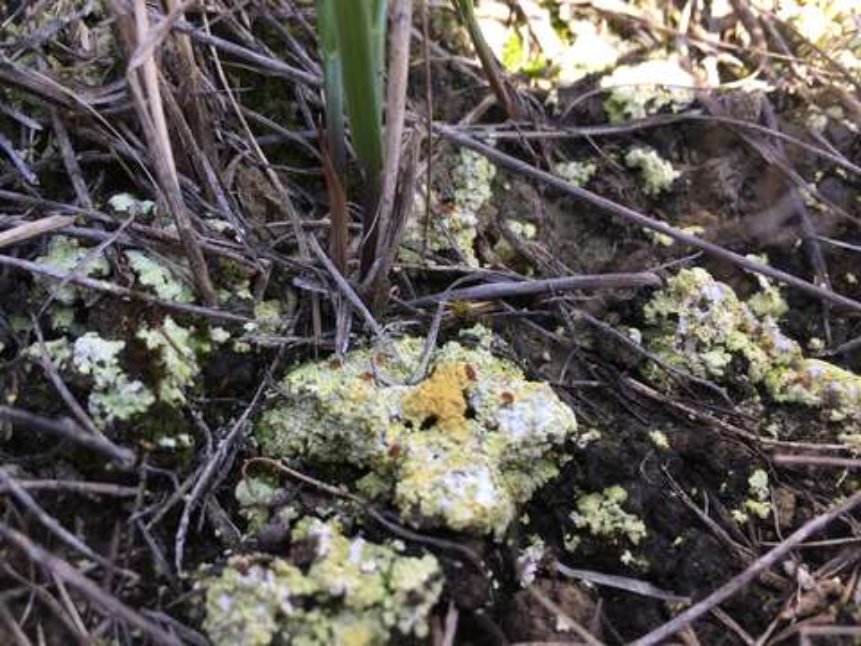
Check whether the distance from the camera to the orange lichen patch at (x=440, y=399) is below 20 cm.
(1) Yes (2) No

1

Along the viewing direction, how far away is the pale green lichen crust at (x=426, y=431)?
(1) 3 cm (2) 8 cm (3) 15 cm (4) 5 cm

3

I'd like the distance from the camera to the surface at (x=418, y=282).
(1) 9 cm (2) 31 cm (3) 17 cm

3

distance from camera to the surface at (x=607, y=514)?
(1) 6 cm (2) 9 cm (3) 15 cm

3

